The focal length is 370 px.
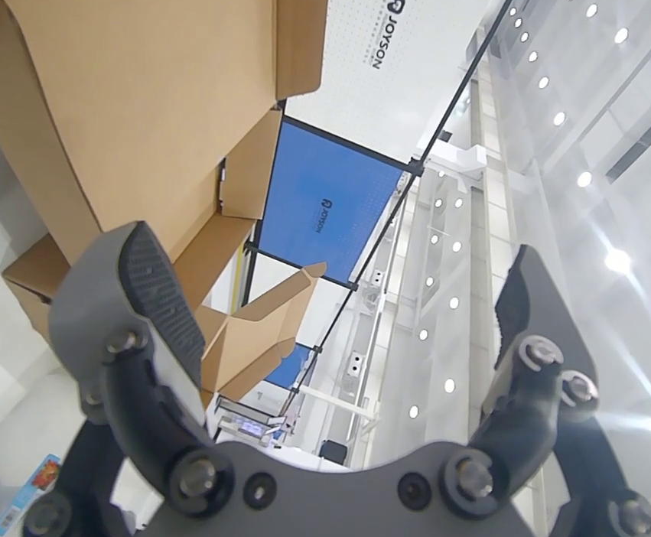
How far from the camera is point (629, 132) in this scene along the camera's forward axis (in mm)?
3965

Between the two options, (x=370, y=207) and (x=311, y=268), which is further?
(x=370, y=207)

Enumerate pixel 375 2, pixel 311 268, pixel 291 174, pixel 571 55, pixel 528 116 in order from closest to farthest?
pixel 311 268 → pixel 375 2 → pixel 291 174 → pixel 571 55 → pixel 528 116

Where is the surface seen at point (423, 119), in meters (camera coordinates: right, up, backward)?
(0.603, 0.913, -2.162)

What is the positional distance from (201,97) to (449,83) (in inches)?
83.08

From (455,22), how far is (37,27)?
2.21 m

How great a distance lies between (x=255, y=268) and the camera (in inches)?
156.47

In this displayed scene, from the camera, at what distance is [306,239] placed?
3.14 metres

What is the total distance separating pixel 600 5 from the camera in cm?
455.0

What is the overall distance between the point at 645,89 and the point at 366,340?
16.148 feet

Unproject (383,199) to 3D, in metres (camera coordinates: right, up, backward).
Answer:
(0.426, 0.504, -2.630)

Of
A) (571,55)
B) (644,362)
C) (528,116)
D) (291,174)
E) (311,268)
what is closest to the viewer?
(311,268)

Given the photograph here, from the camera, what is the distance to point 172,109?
0.25 metres

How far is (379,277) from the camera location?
19.924 ft

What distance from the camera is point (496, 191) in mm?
5715

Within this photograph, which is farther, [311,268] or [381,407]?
[381,407]

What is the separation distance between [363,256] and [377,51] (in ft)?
5.26

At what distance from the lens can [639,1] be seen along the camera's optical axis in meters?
3.92

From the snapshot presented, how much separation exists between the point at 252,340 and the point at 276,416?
15.464ft

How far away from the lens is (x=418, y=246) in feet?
21.01

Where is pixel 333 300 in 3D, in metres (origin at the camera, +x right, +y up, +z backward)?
(0.079, -0.299, -3.535)

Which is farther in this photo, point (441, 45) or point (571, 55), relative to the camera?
point (571, 55)

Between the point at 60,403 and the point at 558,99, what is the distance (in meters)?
6.62
